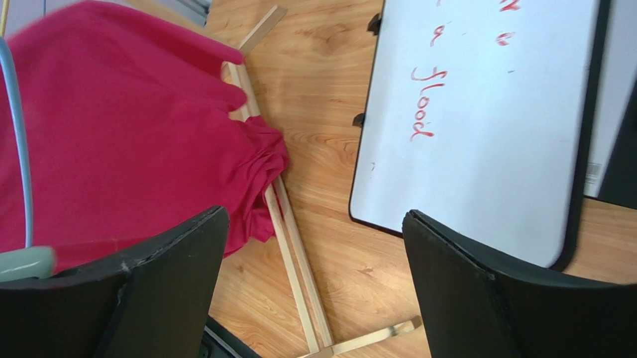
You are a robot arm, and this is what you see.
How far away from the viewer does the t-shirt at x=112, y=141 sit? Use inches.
15.7 inches.
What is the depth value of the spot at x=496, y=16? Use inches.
9.6 inches.
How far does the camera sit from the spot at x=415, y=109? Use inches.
13.0 inches.
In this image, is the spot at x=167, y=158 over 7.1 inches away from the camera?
Yes.
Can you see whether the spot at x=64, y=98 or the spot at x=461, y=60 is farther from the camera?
The spot at x=64, y=98.
